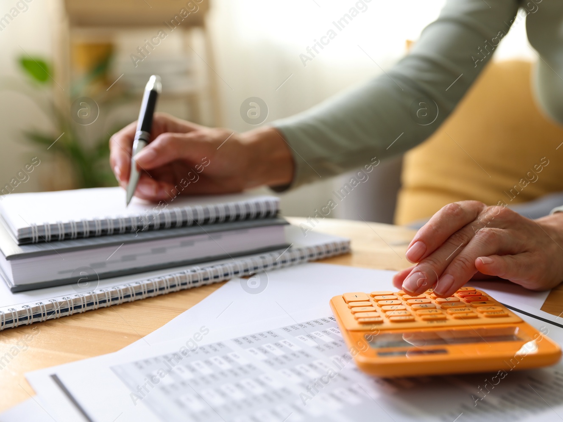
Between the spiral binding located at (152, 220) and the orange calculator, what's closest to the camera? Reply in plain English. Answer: Of the spiral binding located at (152, 220) and the orange calculator, the one in front from the camera's view is the orange calculator.
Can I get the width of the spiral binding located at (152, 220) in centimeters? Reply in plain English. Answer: A grasp on the spiral binding located at (152, 220) requires a jaw opening of about 1.2 centimeters.
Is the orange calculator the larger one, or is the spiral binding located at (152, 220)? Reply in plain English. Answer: Between the orange calculator and the spiral binding located at (152, 220), the physically larger object is the spiral binding.
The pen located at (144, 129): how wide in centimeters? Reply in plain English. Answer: The physical width of the pen located at (144, 129) comes out to 1.1 centimeters.
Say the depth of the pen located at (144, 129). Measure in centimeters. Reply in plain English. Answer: The pen located at (144, 129) is at a depth of 62.3 centimeters.
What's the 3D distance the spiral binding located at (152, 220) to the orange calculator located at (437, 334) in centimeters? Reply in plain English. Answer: In the real scene, the spiral binding located at (152, 220) and the orange calculator located at (437, 334) are separated by 24.1 centimeters, point to point.
